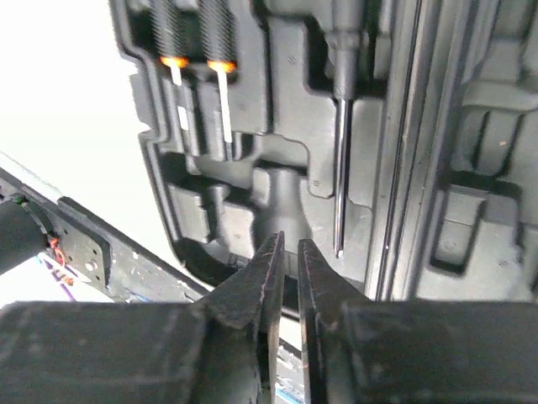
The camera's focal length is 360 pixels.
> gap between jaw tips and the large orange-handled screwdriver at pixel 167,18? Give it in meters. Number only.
0.125
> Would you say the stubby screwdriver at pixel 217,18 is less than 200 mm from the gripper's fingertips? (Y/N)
Y
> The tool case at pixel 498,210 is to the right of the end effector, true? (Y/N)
Y
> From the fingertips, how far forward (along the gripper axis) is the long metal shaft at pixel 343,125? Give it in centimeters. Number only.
4.3
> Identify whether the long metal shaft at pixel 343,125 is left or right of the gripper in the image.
right
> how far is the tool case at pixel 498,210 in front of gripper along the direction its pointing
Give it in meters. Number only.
0.009
